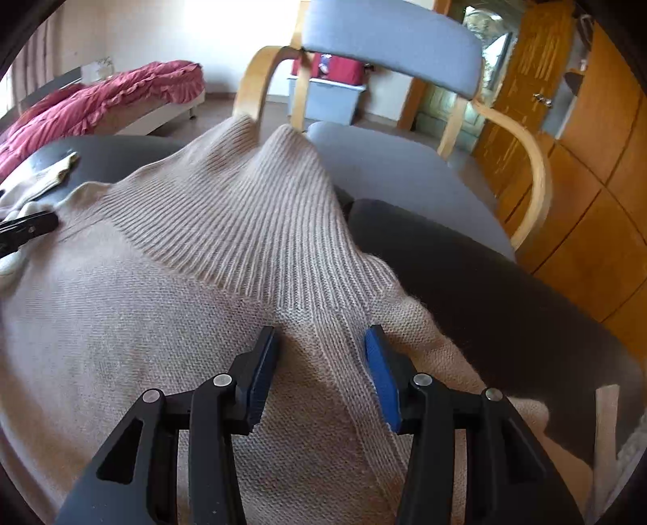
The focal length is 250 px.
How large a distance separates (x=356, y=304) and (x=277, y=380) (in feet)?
0.18

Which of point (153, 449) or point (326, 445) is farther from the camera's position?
point (326, 445)

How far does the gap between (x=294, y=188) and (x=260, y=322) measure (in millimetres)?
92

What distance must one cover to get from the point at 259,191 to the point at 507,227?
5.146 ft

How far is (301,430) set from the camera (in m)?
0.09

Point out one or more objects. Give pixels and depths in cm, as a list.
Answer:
- sweater (121, 323): 9.7 cm
- collar (251, 194): 15.6 cm

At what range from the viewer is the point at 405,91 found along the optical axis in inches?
66.25

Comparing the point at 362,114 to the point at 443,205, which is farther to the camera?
the point at 362,114

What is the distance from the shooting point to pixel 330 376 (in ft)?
0.35

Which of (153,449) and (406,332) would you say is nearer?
(153,449)

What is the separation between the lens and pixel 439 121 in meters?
2.11

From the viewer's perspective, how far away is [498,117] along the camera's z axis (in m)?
0.40

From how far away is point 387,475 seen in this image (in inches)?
3.15

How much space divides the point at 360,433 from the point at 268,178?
163 mm

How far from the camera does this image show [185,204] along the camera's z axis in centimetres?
14.7

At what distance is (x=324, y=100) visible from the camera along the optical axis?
5.272 feet

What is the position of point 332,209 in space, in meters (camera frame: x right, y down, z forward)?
(0.009, -0.039, 0.152)

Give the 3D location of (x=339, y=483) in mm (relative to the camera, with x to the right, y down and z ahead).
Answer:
(9, 88, 77)
